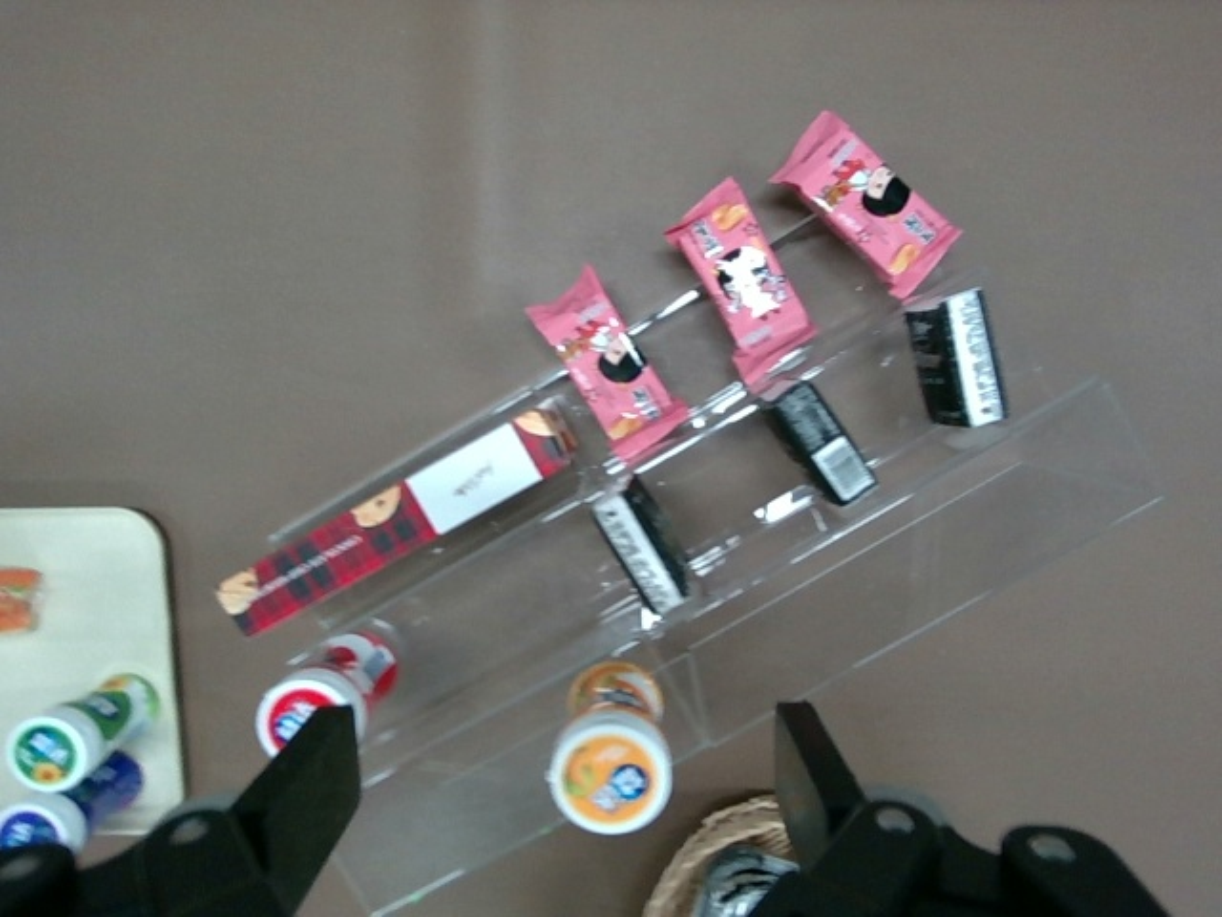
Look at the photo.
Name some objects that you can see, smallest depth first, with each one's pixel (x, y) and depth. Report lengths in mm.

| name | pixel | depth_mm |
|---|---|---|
| white bottle orange lid | [610, 770] | 338 |
| black small box | [951, 337] | 401 |
| white bottle green lid | [281, 713] | 404 |
| black small box | [800, 417] | 408 |
| black small box | [631, 520] | 417 |
| white bottle red lid | [356, 671] | 436 |
| pink snack packet | [831, 167] | 467 |
| pink snack packet | [722, 239] | 474 |
| pink snack packet | [627, 396] | 487 |
| white bottle green lid | [54, 751] | 505 |
| white bottle green lid | [42, 818] | 511 |
| wicker basket | [757, 822] | 532 |
| orange snack packet | [20, 587] | 566 |
| clear acrylic display stand | [495, 619] | 568 |
| white tray | [105, 602] | 581 |

